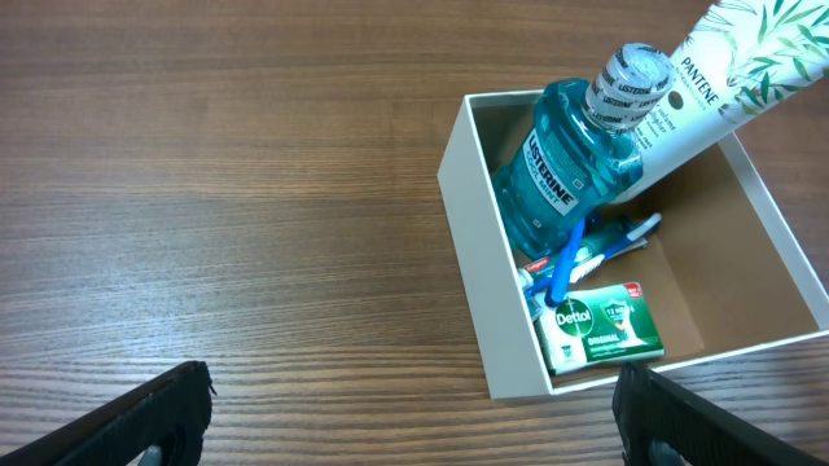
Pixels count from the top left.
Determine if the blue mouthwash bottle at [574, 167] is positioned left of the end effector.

no

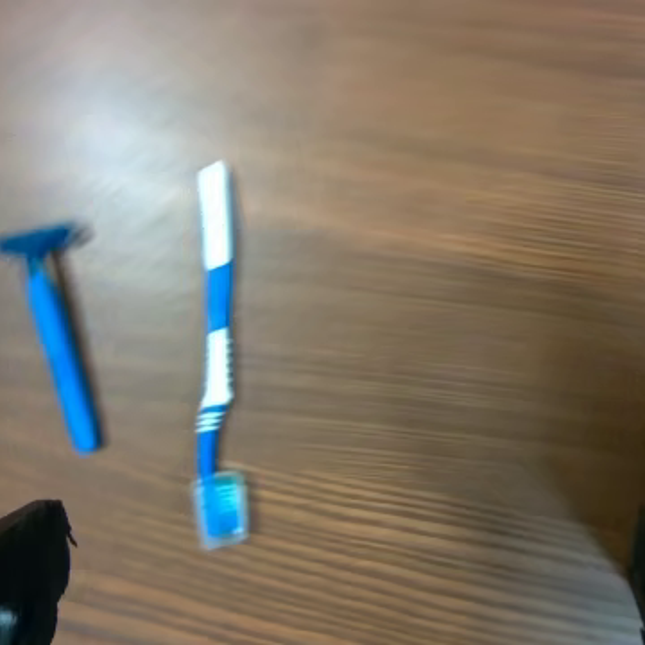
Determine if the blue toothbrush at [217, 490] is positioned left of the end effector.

yes

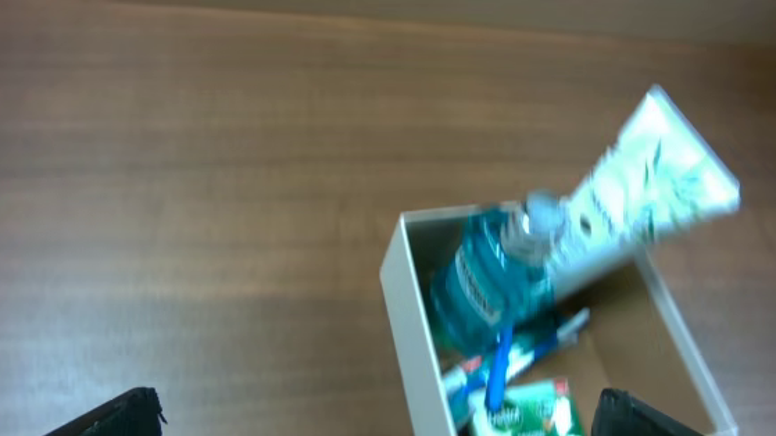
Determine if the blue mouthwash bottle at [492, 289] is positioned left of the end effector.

no

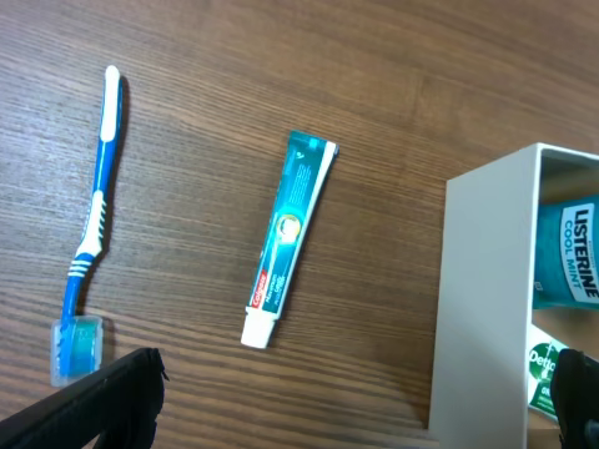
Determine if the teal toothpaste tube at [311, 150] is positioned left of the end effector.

yes

